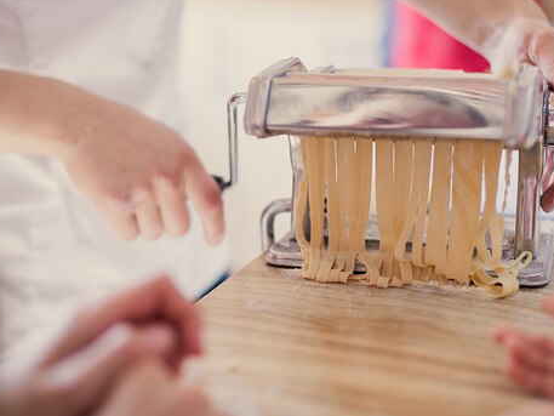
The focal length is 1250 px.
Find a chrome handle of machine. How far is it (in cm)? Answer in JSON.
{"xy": [232, 140], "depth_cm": 89.3}
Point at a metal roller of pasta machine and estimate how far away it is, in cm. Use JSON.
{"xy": [412, 117], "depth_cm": 82.8}
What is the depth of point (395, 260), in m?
0.913
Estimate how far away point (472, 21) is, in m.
1.131
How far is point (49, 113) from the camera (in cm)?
84.0
